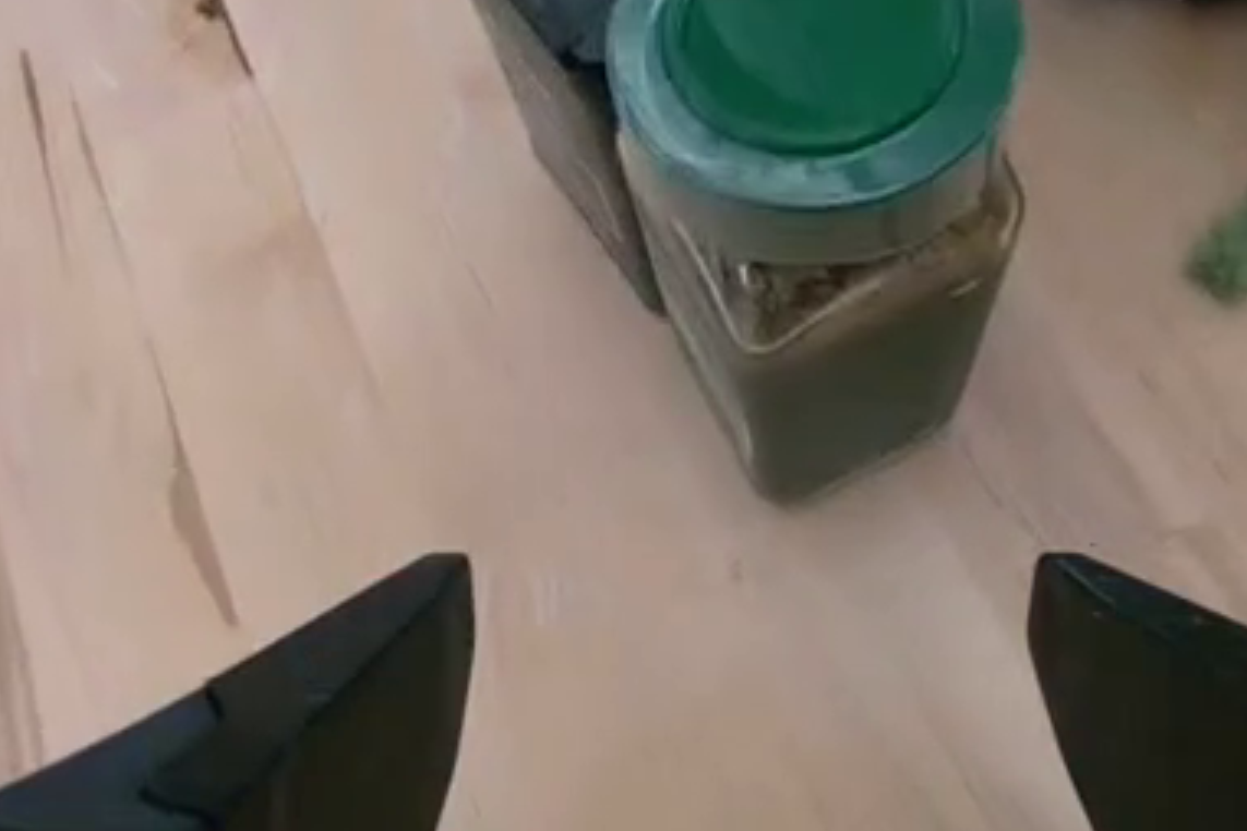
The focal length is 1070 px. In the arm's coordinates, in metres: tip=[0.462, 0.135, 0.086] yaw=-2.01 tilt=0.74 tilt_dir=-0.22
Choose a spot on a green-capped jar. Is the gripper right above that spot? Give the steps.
Green-capped jar: pixel (813, 40)
Spot straight below the gripper: (819, 695)
Gap right in the picture ≈ 0.008 m
Gap up in the picture ≈ 0.057 m
Picture right, in the arm's axes = (cos(yaw), sin(yaw)) = (cos(-2.01), sin(-2.01)) = (-0.425, -0.905)
Picture up, in the arm's axes = (-sin(yaw), cos(yaw)) = (0.905, -0.425)
Move = gap right × picture right + gap up × picture up = 0.008 × (-0.425, -0.905) + 0.057 × (0.905, -0.425) = (0.048, -0.031) m
Target = tip + move = (0.462, 0.135) + (0.048, -0.031) = (0.510, 0.104) m
Length of the move = √(0.048² + (-0.031)²) = 0.057 m
Lined up (within 0.02 m)? 0.057 ≥ 0.02, so no
